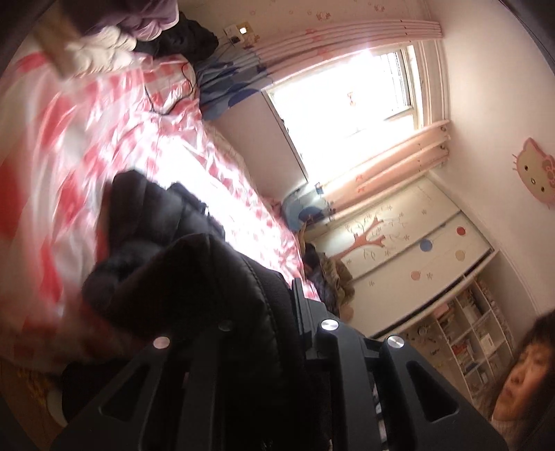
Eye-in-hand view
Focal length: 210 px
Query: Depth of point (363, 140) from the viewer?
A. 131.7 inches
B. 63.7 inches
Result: B
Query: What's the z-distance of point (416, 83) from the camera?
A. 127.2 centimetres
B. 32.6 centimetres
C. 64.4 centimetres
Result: A
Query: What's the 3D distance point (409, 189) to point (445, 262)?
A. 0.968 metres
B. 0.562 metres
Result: A
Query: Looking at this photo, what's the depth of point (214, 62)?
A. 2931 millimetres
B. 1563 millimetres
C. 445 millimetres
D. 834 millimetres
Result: D
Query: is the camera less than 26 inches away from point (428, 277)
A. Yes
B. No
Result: B
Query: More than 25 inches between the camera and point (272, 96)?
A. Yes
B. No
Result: A
